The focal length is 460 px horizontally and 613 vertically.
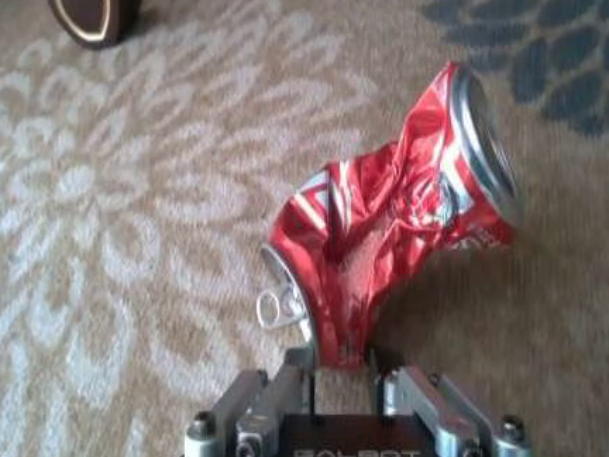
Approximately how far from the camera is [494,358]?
0.687 ft

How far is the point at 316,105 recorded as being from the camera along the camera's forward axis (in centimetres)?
33.2

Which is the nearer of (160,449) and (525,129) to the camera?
(160,449)

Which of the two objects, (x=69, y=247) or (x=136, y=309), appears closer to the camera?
(x=136, y=309)

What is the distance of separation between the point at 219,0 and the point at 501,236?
361 millimetres

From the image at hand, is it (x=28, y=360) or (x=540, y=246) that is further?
(x=28, y=360)

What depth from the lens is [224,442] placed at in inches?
5.22

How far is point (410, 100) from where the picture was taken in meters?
0.32

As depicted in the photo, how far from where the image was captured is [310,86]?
0.34 m

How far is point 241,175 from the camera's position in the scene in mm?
307

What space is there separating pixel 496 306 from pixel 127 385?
18.9cm

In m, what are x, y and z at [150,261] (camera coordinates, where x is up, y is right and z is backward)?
(-0.015, -0.094, -0.283)

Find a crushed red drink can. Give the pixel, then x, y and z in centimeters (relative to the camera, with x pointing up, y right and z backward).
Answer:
(391, 234), at (-0.2, 3.4, -17.8)

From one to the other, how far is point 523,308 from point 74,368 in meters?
0.23

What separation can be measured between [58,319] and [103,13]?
241mm

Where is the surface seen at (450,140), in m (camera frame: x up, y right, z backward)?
(0.024, 0.052, -0.163)

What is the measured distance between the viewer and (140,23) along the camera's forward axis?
0.45 meters

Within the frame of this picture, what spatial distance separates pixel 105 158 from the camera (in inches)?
13.59
